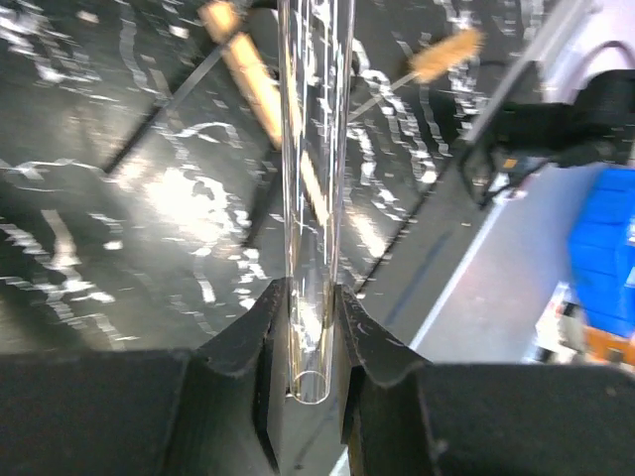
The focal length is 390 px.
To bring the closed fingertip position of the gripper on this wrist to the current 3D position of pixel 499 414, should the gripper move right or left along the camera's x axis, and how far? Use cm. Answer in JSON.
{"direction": "right", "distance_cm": 1.7}

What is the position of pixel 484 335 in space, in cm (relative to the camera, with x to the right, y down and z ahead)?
(24.7, 14.0, 57.3)

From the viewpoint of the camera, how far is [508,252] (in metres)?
0.57

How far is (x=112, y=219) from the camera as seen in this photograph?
23.1 cm

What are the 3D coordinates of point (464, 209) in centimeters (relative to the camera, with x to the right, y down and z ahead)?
(17.8, -3.9, 47.0)

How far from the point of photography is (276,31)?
0.27 metres

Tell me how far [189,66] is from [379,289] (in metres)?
0.27

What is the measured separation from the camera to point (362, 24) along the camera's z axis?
0.32 metres

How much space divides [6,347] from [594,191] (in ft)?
2.91

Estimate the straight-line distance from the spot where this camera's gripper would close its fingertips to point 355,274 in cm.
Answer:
22.8

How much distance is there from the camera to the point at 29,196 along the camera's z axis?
0.20 metres

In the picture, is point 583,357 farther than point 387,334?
Yes

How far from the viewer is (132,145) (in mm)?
230

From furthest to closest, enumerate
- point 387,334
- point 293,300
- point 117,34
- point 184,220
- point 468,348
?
1. point 468,348
2. point 184,220
3. point 117,34
4. point 293,300
5. point 387,334

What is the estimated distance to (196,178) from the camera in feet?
0.85

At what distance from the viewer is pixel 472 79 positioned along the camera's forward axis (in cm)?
43.1

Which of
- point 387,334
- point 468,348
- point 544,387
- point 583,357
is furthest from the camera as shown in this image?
point 583,357

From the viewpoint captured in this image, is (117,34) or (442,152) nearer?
(117,34)

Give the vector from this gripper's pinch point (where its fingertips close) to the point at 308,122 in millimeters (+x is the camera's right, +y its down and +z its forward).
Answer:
(-1, -51, -47)

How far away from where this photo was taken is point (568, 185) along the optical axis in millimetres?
664

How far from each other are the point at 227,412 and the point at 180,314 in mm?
239

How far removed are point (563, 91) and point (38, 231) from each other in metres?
0.68

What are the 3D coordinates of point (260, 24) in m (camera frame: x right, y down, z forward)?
(-0.040, -0.150, 0.264)

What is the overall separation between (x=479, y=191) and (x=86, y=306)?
1.409ft

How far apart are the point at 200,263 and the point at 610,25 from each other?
2.440ft

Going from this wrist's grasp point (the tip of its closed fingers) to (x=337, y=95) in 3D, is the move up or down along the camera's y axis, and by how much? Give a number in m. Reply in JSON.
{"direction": "up", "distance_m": 0.057}

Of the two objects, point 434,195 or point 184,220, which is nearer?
point 184,220
